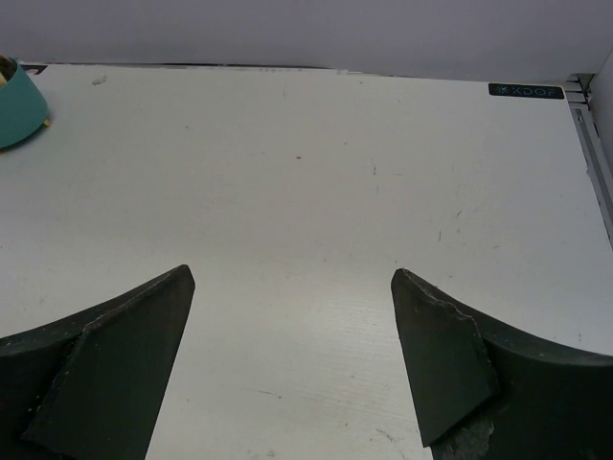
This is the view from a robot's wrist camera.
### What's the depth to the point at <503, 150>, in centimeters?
approximately 52.0 centimeters

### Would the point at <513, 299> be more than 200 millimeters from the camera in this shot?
yes

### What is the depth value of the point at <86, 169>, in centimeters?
approximately 57.8 centimeters

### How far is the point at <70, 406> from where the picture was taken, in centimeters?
approximately 7.4 centimeters

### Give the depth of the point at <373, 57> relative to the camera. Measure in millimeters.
approximately 673 millimeters

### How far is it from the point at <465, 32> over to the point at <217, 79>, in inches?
approximately 17.1 inches

